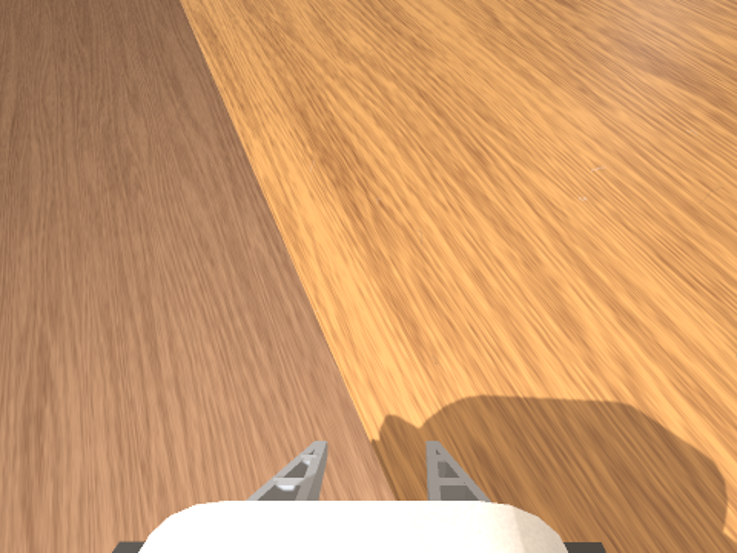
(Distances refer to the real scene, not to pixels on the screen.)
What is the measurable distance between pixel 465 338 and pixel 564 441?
0.050 meters

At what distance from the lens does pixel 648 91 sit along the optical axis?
21.7cm

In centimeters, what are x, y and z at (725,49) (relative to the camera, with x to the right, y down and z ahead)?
(18.4, -11.6, 21.8)

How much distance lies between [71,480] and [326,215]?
948 mm

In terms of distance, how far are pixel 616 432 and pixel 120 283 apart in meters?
1.211

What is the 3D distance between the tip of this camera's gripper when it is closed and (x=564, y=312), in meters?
0.087

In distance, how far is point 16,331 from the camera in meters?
1.159

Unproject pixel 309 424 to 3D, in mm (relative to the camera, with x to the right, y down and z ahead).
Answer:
(-101, 266, 833)

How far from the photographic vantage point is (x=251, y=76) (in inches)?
12.45

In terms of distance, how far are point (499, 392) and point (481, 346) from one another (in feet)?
0.062

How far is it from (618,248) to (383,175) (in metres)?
0.116

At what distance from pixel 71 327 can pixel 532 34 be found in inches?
46.37

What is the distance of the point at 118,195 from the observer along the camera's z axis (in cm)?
134.4

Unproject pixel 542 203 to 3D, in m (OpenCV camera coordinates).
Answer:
(0.079, -0.033, 0.198)

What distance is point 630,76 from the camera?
0.741 ft

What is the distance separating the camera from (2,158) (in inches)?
63.39

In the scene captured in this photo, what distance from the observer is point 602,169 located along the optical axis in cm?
19.9

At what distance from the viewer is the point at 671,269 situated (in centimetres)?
16.6

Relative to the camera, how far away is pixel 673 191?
18.4 cm
